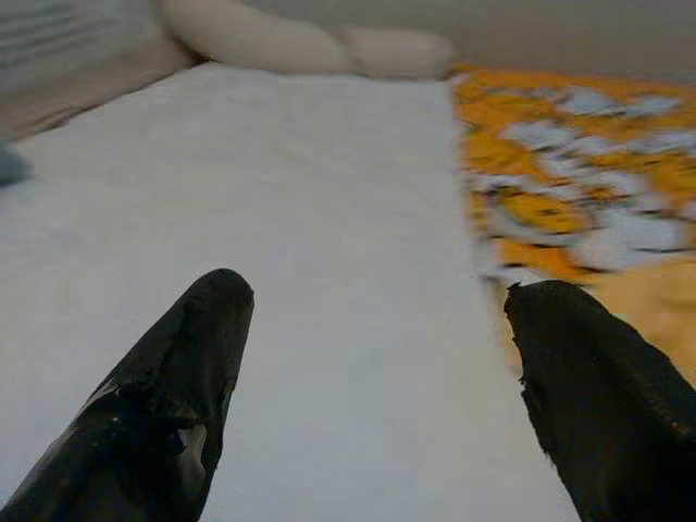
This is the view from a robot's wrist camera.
Is point (410,464) at less than 51 cm from the camera? True or false? Answer: true
I want to know how far point (382,252) is from the camera. (Unit: centimetres) Answer: around 48.8 cm
Depth to point (531,299), please. (Unit: centimetres) Answer: around 9.5 cm
I need to know which is nearer the camera, point (387,499) or point (210,432). Answer: point (210,432)
I want to know how far point (117,243) is from point (387,499). (Unit: centimetres) Answer: around 38.7 cm
Tell me how far into the scene point (325,325) sits, measured from the camera. (Unit: centimetres) Answer: around 39.6 cm
